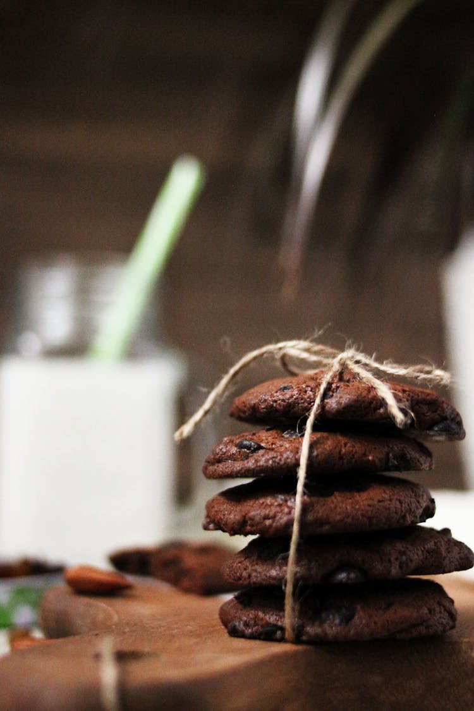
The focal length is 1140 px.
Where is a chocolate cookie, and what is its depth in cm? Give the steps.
Location: (347, 405)
Edge pixels: (239, 397), (458, 414)
Apparent span = sqrt((458 - 239)^2 + (414 - 397)^2) = 220 px
Actual span ≈ 6.4 cm
Distance = focal length * actual span / apparent span = 1140 * 6.4 / 220 = 33.2 cm
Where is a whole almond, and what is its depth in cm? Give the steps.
Location: (95, 580)
Edge pixels: (64, 576), (131, 585)
Apparent span = sqrt((131 - 64)^2 + (585 - 576)^2) = 68 px
Actual span ≈ 2.3 cm
Distance = focal length * actual span / apparent span = 1140 * 2.3 / 68 = 38.6 cm
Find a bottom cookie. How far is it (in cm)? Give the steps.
Location: (343, 612)
Edge pixels: (220, 616), (454, 608)
Apparent span = sqrt((454 - 220)^2 + (616 - 608)^2) = 234 px
Actual span ≈ 6.5 cm
Distance = focal length * actual span / apparent span = 1140 * 6.5 / 234 = 31.7 cm
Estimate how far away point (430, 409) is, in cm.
33.5
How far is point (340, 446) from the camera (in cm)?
31.8
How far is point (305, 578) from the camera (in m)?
0.312
